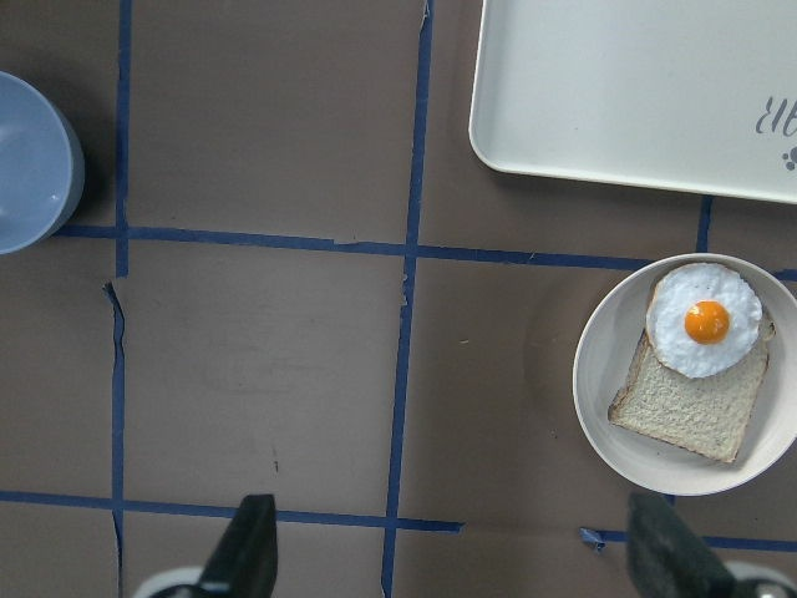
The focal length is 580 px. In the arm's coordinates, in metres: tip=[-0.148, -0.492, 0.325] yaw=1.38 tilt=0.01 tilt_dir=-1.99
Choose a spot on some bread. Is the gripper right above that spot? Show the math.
Bread: pixel (695, 414)
Going straight down, the gripper lands at: (420, 329)
Offset right in the picture ~ 0.224 m
Offset up in the picture ~ -0.070 m
Picture right, in the arm's axes = (cos(yaw), sin(yaw)) = (cos(1.38), sin(1.38)) = (0.190, 0.982)
Picture up, in the arm's axes = (-sin(yaw), cos(yaw)) = (-0.982, 0.190)
Move = offset right * picture right + offset up * picture up = 0.224 * (0.190, 0.982) + (-0.070) * (-0.982, 0.190) = (0.111, 0.207) m
Target = tip + move = (-0.148, -0.492) + (0.111, 0.207) = (-0.037, -0.285) m
Length of the move = sqrt(0.111**2 + 0.207**2) = 0.235 m
Lined up (within 0.02 m)? 0.235 >= 0.02, so no
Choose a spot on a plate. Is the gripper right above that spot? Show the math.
Plate: pixel (656, 466)
Going straight down, the gripper lands at: (420, 329)
Offset right in the picture ~ 0.198 m
Offset up in the picture ~ -0.117 m
Picture right, in the arm's axes = (cos(yaw), sin(yaw)) = (cos(1.38), sin(1.38)) = (0.190, 0.982)
Picture up, in the arm's axes = (-sin(yaw), cos(yaw)) = (-0.982, 0.190)
Move = offset right * picture right + offset up * picture up = 0.198 * (0.190, 0.982) + (-0.117) * (-0.982, 0.190) = (0.153, 0.172) m
Target = tip + move = (-0.148, -0.492) + (0.153, 0.172) = (0.005, -0.320) m
Length of the move = sqrt(0.153**2 + 0.172**2) = 0.230 m
Lined up (within 0.02 m)? 0.230 >= 0.02, so no
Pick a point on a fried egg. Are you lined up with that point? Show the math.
Fried egg: pixel (704, 312)
Going straight down, the gripper lands at: (420, 329)
Offset right in the picture ~ 0.221 m
Offset up in the picture ~ 0.016 m
Picture right, in the arm's axes = (cos(yaw), sin(yaw)) = (cos(1.38), sin(1.38)) = (0.190, 0.982)
Picture up, in the arm's axes = (-sin(yaw), cos(yaw)) = (-0.982, 0.190)
Move = offset right * picture right + offset up * picture up = 0.221 * (0.190, 0.982) + 0.016 * (-0.982, 0.190) = (0.026, 0.220) m
Target = tip + move = (-0.148, -0.492) + (0.026, 0.220) = (-0.122, -0.272) m
Length of the move = sqrt(0.026**2 + 0.220**2) = 0.222 m
Lined up (within 0.02 m)? 0.222 >= 0.02, so no
